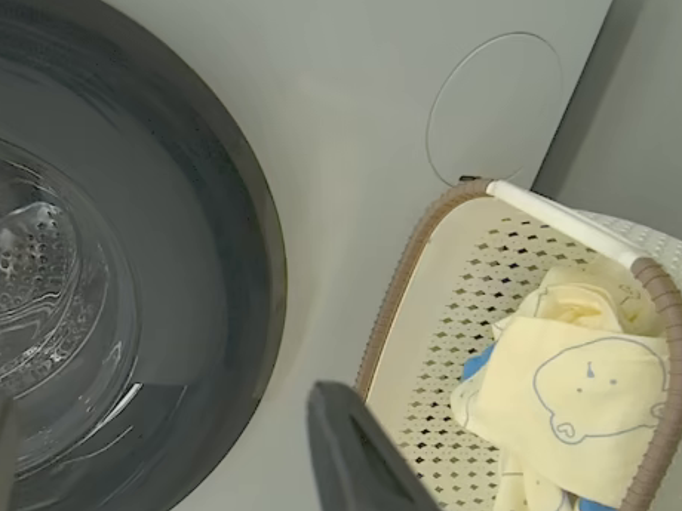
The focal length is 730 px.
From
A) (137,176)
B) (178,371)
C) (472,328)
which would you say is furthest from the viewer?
(472,328)

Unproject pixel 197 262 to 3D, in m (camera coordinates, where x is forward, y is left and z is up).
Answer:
(0.479, 0.092, -0.005)

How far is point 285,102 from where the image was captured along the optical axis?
489 millimetres

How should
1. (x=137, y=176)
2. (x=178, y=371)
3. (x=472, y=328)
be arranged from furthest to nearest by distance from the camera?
(x=472, y=328), (x=178, y=371), (x=137, y=176)

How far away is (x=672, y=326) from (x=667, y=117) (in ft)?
0.766

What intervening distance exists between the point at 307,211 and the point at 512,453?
213 millimetres

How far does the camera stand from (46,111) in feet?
1.320

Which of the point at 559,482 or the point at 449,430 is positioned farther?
the point at 449,430

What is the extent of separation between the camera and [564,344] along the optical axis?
0.476 m

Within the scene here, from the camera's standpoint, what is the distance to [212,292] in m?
0.491

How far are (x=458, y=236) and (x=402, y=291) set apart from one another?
5.5cm

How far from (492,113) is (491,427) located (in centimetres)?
21.9

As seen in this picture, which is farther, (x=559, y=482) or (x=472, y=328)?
(x=472, y=328)

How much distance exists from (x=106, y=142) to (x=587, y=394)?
0.313 m

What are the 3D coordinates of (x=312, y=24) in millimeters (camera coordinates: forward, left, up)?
(473, 19, 141)

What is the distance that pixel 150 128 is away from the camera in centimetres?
41.9

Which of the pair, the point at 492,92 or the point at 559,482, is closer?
the point at 559,482

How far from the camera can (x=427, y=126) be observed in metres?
0.547

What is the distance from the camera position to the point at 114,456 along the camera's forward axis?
21.29 inches

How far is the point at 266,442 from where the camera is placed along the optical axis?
624 mm

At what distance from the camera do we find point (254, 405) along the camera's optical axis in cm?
55.2

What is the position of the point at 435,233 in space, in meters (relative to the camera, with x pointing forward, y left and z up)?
(0.535, -0.061, 0.014)

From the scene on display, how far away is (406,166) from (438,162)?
0.97 inches
